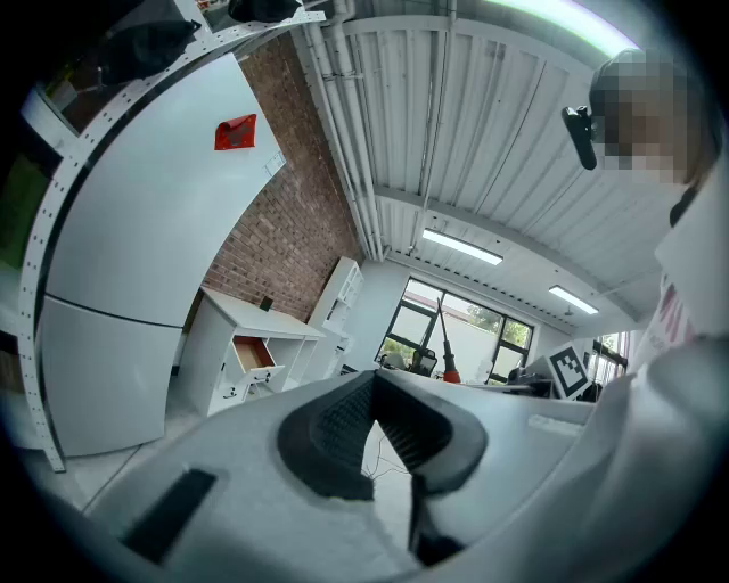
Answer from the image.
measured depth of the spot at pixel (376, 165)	202 cm
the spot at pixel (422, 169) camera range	182 cm
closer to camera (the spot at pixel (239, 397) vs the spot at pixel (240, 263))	the spot at pixel (239, 397)
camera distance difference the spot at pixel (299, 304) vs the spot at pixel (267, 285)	69 cm
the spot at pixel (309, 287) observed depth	242 cm
